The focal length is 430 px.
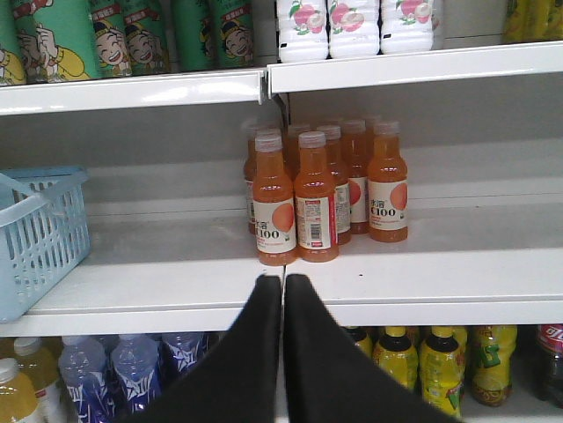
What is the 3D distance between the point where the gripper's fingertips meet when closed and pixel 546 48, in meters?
0.450

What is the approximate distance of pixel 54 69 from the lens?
0.526 metres

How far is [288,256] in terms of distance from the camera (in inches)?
26.64

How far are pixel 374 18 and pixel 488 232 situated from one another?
41.2cm

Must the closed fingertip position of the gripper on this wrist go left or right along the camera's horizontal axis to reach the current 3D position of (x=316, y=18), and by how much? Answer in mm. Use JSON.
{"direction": "right", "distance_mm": 42}

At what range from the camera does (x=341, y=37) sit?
538 mm

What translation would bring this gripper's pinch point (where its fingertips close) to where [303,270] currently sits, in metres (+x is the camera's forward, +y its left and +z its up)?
(0.534, -0.033, -0.075)

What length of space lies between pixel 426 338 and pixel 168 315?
0.387 metres

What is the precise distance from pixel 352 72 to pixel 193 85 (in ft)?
0.569

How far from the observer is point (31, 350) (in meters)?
0.720

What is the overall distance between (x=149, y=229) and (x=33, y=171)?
22.6 centimetres

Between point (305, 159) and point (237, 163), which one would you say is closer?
point (305, 159)

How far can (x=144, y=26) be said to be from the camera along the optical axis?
2.217 feet

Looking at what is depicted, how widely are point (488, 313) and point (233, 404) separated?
0.560m

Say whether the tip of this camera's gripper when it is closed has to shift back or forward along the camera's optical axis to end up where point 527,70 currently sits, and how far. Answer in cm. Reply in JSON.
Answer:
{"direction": "forward", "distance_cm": 32.5}

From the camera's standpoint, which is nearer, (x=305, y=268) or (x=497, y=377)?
(x=305, y=268)

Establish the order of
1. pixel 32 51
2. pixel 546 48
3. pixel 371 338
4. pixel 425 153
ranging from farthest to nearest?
1. pixel 425 153
2. pixel 371 338
3. pixel 32 51
4. pixel 546 48

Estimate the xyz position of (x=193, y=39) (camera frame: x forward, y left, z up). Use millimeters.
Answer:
(745, 150, 275)

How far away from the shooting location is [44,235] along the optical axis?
0.631 m

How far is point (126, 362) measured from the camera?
700mm

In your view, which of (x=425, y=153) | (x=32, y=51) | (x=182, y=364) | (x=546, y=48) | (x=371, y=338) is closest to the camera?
(x=546, y=48)

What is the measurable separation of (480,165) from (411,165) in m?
0.129

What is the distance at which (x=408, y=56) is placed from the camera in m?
0.453

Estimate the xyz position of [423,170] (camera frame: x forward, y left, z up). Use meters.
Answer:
(0.854, -0.277, 0.058)

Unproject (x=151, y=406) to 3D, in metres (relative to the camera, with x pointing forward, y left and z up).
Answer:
(0.061, 0.018, -0.029)

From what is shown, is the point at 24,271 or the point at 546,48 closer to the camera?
the point at 546,48

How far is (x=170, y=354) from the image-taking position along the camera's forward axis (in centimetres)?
76.6
